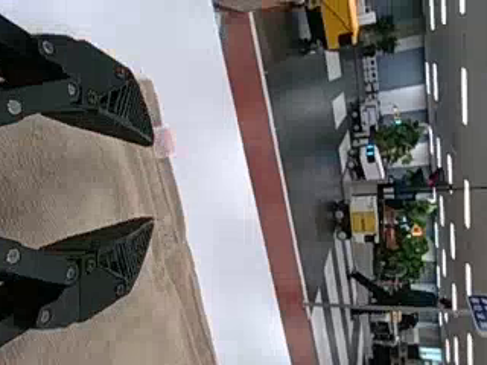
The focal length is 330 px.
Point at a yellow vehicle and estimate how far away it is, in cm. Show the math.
Pixel: (334, 23)
Edge pixels: (309, 25), (358, 25)
Size in the image = 358 − 309 = 49 px
Real size ≈ 61.8 cm
Depth = focal length × real size / size in the image = 330 × 61.8 / 49 = 416.2 cm
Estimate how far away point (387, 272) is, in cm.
993.6
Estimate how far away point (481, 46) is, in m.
5.940
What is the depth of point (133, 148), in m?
0.268
